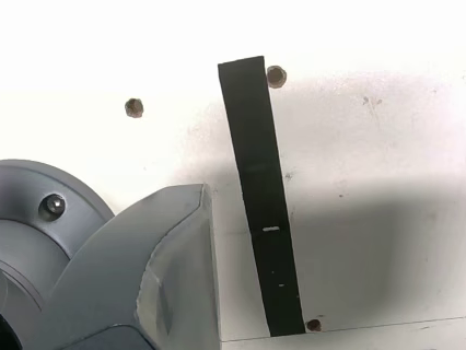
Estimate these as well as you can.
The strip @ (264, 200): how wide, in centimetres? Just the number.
1.9
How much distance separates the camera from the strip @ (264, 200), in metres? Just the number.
0.208
